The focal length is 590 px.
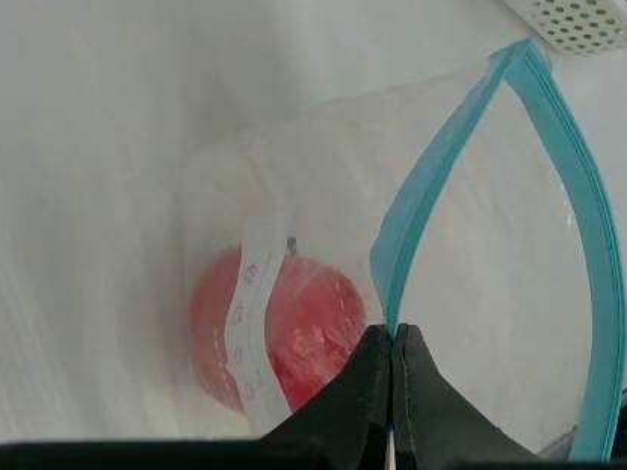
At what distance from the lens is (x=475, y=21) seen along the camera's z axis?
410 mm

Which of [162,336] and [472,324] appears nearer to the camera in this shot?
[162,336]

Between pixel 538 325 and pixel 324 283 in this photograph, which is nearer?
pixel 324 283

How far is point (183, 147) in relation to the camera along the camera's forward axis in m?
0.295

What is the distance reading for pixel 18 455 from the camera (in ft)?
0.120

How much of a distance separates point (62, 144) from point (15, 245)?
47mm

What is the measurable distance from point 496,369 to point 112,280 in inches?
10.06

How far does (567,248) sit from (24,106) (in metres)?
0.369

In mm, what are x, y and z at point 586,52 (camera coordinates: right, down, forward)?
(207, -139, 430)

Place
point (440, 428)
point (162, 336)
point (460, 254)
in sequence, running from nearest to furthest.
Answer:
point (440, 428)
point (162, 336)
point (460, 254)

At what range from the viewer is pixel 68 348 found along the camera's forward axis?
26.1 centimetres

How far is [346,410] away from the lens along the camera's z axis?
90mm

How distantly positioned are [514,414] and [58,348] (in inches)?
11.64

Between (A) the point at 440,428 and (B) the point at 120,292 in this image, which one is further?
(B) the point at 120,292

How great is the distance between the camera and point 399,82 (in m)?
0.369

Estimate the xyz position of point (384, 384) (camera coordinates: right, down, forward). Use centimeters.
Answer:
(1.2, 2.6, 10.1)

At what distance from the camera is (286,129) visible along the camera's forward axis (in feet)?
1.065

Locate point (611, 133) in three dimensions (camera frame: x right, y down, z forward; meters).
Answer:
(0.259, -0.089, 0.490)

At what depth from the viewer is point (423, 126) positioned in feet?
1.199

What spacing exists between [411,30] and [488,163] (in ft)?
0.339

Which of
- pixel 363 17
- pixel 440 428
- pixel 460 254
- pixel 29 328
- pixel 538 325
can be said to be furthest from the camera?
pixel 538 325

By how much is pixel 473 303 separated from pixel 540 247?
0.273 feet

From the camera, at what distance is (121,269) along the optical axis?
0.902 ft
